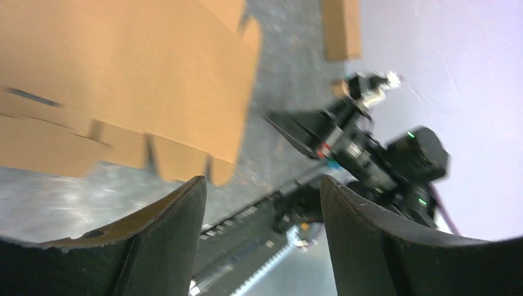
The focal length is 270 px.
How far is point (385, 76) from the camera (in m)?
0.375
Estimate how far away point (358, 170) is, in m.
0.379
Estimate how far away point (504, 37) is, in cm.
53.4
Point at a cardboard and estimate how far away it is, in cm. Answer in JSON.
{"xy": [142, 65], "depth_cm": 27.0}
